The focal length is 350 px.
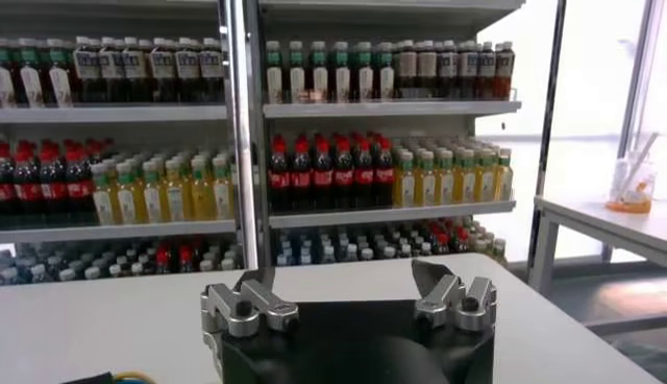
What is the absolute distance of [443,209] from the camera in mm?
1198

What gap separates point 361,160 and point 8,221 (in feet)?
3.628

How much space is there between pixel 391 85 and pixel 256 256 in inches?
27.55

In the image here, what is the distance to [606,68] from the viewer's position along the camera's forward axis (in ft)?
5.997

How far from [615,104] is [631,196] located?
51.44 inches

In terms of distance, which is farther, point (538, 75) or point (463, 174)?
point (538, 75)

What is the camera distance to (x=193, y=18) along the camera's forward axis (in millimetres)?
1210

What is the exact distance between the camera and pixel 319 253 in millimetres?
1247

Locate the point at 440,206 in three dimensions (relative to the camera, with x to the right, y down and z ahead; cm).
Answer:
(35.6, 3.4, 120.1)

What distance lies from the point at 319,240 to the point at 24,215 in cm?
93.5

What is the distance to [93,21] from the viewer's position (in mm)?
1208

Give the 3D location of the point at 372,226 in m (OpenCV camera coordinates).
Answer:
(0.145, 0.127, 1.443)

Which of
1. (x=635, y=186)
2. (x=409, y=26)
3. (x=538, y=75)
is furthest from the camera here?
(x=538, y=75)

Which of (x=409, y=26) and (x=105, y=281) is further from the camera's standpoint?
(x=409, y=26)

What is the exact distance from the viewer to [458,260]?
652 mm

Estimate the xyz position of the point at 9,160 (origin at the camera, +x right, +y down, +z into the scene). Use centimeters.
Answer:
(-98.9, -10.9, 103.6)

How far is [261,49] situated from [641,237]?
1.134 m

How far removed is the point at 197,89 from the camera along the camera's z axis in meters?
1.082

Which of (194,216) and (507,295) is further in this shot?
(194,216)

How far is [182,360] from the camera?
40.0 cm

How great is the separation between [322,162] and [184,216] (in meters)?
0.477

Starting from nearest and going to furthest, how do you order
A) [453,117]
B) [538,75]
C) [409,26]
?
[409,26]
[453,117]
[538,75]

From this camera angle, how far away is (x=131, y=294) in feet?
1.772
